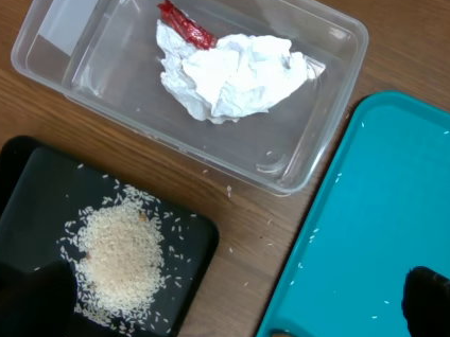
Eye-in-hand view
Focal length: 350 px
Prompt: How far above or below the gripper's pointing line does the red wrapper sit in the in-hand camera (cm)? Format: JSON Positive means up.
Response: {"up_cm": 2.7}

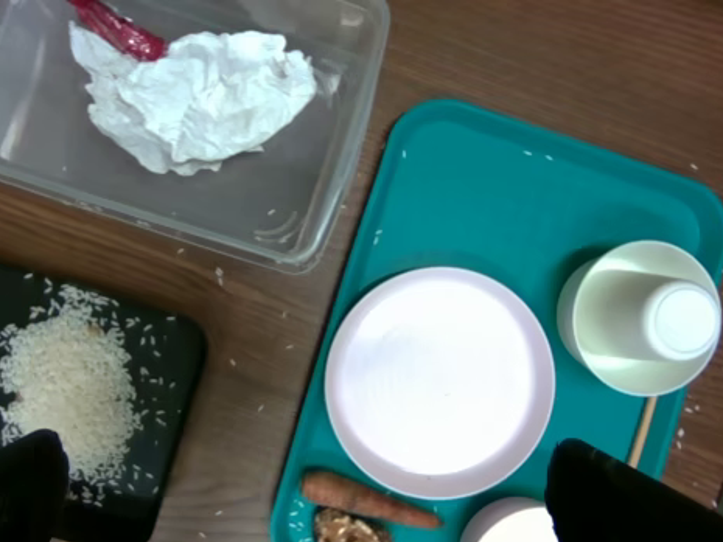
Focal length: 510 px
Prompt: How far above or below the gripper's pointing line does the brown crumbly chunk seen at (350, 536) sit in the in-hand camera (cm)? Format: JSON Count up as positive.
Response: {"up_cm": -28.8}

